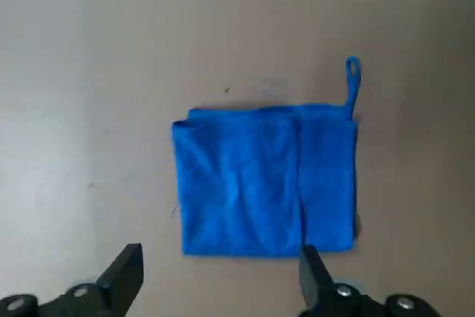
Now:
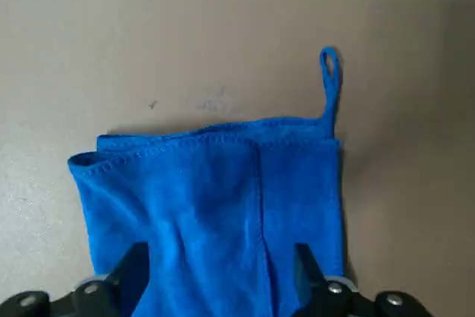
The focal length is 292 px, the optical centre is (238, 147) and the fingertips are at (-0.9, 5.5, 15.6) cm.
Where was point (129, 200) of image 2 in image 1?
[208, 155]
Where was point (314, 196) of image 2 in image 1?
[335, 161]
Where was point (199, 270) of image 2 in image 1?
[252, 208]
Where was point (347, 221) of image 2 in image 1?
[357, 178]
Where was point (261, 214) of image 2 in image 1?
[297, 171]
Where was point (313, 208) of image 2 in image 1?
[333, 169]
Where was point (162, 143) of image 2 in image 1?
[234, 117]
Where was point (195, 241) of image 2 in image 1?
[250, 187]
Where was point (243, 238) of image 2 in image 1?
[284, 187]
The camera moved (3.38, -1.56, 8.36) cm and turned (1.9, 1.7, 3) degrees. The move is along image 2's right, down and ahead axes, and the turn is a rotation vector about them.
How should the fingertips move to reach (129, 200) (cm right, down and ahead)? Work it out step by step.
Same point in image 1: (208, 155)
Lens distortion: small
With the camera's turn undone = (208, 155) rotated by (-1.9, -1.7, -3) degrees = (200, 167)
Parallax in x = 200 - 129 = 71 px
Pixels from centre = 200 - 238 = -38 px
Depth = (focal length · move right - pixels from centre · move ahead) / parallax = (292 · 3.38 - (-38) · 8.36) / 71 = (986.96 - (-317.68)) / 71 = 1304.64 / 71 = 18.4 cm
Right of the camera = (x - centre x) · depth / focal length = (129 - 238) · 18.4 / 292 = -6.9 cm
Down from the camera = (y - centre y) · depth / focal length = (200 - 147) · 18.4 / 292 = 3.3 cm
From the fingertips = (right, down, depth) - fingertips = (-6.9, 3.3, 18.4) - (-0.9, 5.5, 15.6) = (-6.0, -2.2, 2.8) cm
If I closed now, would that point be between the fingertips? no
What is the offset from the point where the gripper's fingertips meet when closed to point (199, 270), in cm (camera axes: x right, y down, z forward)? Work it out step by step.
Same point in image 1: (252, 208)
Lens distortion: small
With the camera's turn undone = (252, 208) rotated by (-1.9, -1.7, -3) degrees = (247, 218)
Parallax in y = 218 - 270 = -52 px
Pixels from centre = 218 - 147 = 71 px
Depth = (focal length · move down - pixels from centre · move ahead) / parallax = (292 · (-1.56) - 71 · 8.36) / (-52) = (-455.52 - 593.56) / (-52) = -1049.08 / (-52) = 20.2 cm
Right of the camera = (x - centre x) · depth / focal length = (199 - 238) · 20.2 / 292 = -2.7 cm
Down from the camera = (y - centre y) · depth / focal length = (270 - 147) · 20.2 / 292 = 8.5 cm
From the fingertips = (right, down, depth) - fingertips = (-2.7, 8.5, 20.2) - (-0.9, 5.5, 15.6) = (-1.8, 3.0, 4.6) cm
If I closed now, would that point be between the fingertips? no
